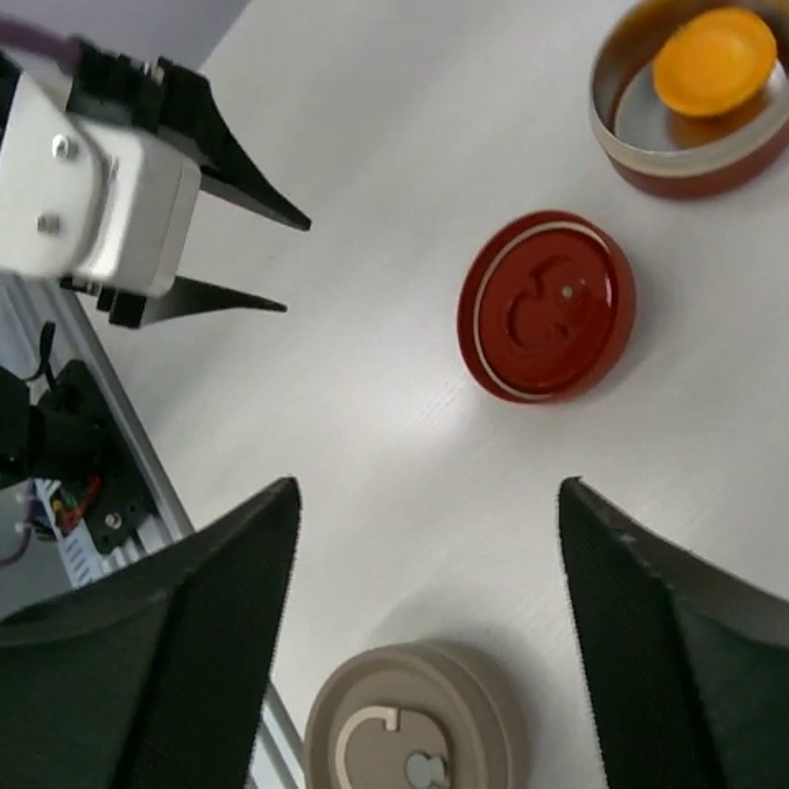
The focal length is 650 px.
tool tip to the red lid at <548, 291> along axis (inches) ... 9
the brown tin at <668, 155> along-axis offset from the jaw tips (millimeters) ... 240
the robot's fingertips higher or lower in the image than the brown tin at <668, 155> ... lower
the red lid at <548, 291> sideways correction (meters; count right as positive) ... 0.07
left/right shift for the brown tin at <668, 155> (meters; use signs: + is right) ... 0.13
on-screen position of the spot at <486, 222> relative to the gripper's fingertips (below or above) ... above
